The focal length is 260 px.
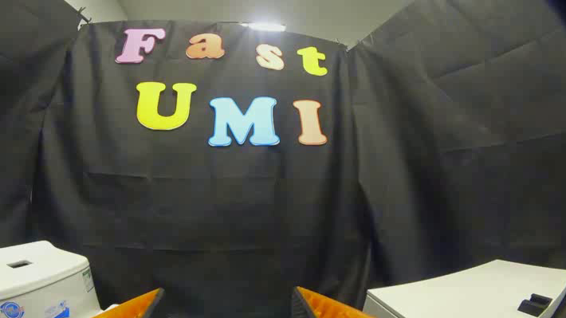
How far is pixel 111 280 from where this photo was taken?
876mm

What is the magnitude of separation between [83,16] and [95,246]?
1658 mm

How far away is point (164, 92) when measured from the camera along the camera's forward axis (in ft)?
3.969

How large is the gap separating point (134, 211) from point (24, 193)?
544 millimetres

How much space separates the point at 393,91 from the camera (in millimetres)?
1272

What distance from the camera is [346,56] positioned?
168.1cm

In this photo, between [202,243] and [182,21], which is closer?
[202,243]

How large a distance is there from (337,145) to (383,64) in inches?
24.39

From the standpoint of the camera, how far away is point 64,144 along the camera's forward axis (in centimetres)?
92.2

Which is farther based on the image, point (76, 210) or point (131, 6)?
point (131, 6)

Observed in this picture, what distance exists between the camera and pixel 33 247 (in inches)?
15.48

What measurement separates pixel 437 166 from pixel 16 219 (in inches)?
71.07

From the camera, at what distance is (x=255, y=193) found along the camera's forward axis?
1.235 metres

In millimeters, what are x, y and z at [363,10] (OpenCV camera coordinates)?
(1075, -2106, 2641)

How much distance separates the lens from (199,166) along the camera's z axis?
117.5 centimetres

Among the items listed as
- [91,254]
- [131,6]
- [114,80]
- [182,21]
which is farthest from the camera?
[131,6]

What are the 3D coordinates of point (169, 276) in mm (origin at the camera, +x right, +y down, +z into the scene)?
(-501, 613, 989)

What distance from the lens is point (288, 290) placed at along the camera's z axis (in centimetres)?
117.8

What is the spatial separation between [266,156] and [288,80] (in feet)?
1.843

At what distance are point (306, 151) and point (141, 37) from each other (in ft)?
4.143

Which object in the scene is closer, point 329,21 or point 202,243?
point 202,243

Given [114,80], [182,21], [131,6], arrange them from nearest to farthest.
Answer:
[114,80] < [182,21] < [131,6]

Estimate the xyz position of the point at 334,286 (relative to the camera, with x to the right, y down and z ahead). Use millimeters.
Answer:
(307, 775, 1244)
